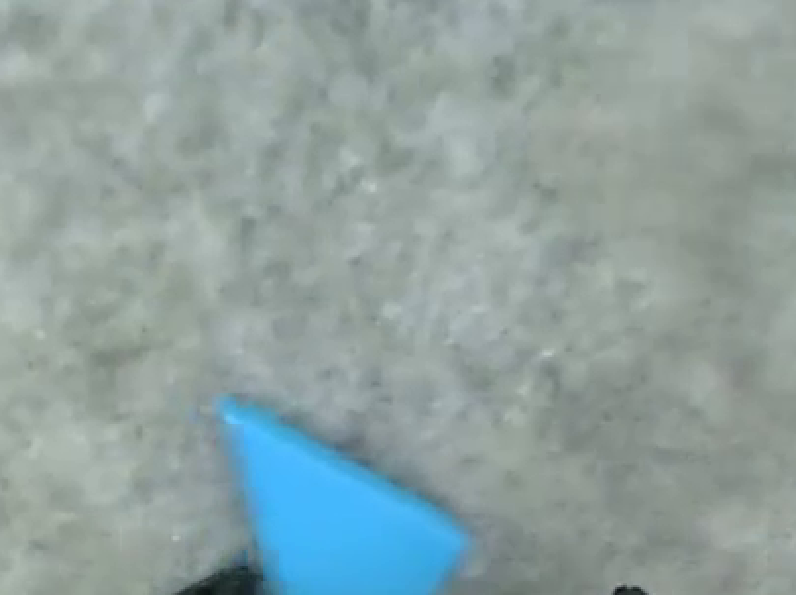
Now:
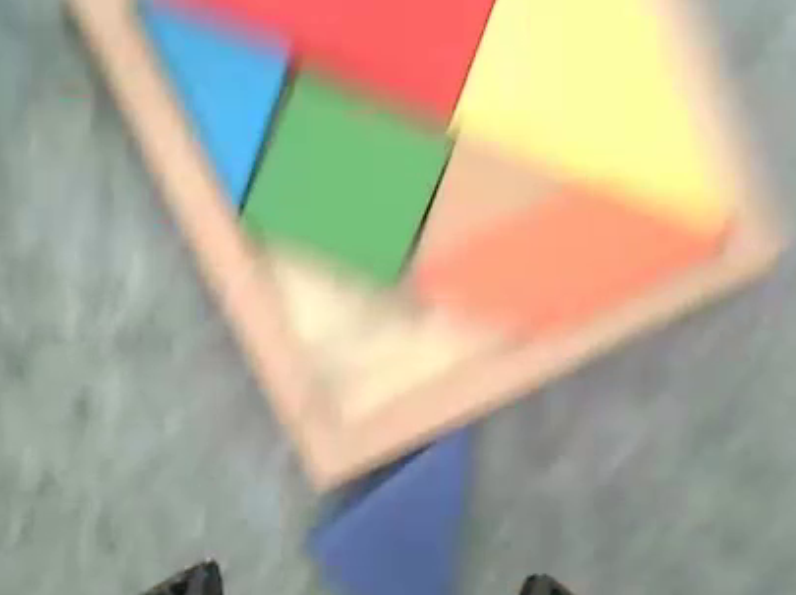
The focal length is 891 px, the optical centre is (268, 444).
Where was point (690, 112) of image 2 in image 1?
out of view
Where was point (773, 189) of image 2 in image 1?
out of view
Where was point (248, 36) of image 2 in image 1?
out of view
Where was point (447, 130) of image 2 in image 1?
out of view
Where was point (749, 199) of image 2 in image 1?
out of view
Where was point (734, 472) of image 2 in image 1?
out of view
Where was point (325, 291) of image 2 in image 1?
out of view
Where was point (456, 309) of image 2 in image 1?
out of view
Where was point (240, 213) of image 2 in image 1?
out of view
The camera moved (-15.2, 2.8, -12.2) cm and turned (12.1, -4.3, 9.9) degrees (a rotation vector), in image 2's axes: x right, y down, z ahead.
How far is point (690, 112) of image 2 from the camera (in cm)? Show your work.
Match in image 1: out of view, so can't triangulate
Estimated depth ≈ 20.2 cm
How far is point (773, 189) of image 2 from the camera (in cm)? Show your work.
Match in image 1: out of view, so can't triangulate
Estimated depth ≈ 21.5 cm
